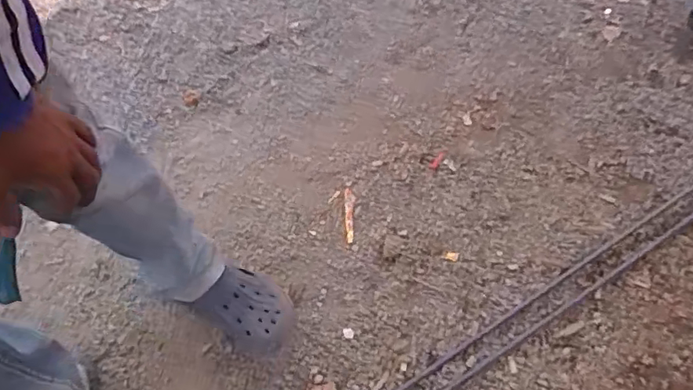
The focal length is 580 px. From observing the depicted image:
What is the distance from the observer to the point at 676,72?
1.191m

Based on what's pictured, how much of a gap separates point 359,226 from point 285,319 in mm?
241

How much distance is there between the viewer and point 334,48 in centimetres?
128.7

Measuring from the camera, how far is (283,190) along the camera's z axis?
1.109m

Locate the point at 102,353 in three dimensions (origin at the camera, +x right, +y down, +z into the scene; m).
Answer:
(-0.410, 0.266, 0.969)

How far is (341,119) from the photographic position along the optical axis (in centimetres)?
118.6

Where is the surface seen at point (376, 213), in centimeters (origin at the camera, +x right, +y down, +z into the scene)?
(5.5, 3.3, 106.5)

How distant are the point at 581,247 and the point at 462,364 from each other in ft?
0.978

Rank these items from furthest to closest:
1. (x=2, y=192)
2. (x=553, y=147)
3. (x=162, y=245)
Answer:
1. (x=553, y=147)
2. (x=162, y=245)
3. (x=2, y=192)

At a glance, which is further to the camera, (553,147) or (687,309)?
(553,147)

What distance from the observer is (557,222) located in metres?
1.030

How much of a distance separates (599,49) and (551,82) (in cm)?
14.5

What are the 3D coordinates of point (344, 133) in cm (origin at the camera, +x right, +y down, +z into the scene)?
(-0.3, -12.3, 116.7)

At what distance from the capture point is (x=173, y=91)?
1.256 m

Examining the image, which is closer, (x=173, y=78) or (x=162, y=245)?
(x=162, y=245)

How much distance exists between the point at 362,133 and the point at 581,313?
522 millimetres

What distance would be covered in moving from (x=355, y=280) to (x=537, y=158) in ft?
1.386

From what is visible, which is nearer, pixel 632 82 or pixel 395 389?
pixel 395 389

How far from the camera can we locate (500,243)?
1015 millimetres

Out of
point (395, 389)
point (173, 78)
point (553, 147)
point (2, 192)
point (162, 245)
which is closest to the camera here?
point (2, 192)

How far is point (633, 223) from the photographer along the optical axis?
1.017m

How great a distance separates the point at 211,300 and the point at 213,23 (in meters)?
0.728

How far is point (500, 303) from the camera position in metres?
0.954
